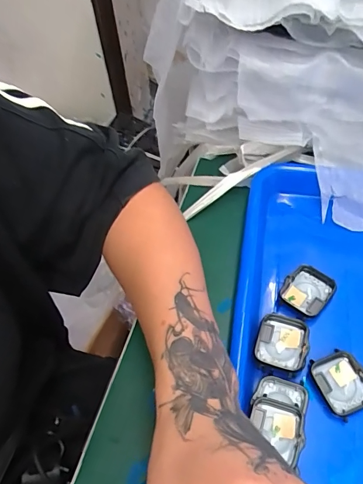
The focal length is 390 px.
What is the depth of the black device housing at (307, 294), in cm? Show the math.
Opposite edges: (286, 276), (328, 304)
Real size ≈ 4.2 cm
Apparent size = √((328 - 286)² + (304 - 276)²) = 50 px
Depth = focal length · real size / apparent size = 390 · 4.2 / 50 = 32.8 cm
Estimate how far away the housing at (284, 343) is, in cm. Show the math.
Opposite edges: (256, 336), (308, 350)
Real size ≈ 4.2 cm
Apparent size = √((308 - 256)² + (350 - 336)²) = 54 px
Depth = focal length · real size / apparent size = 390 · 4.2 / 54 = 30.3 cm
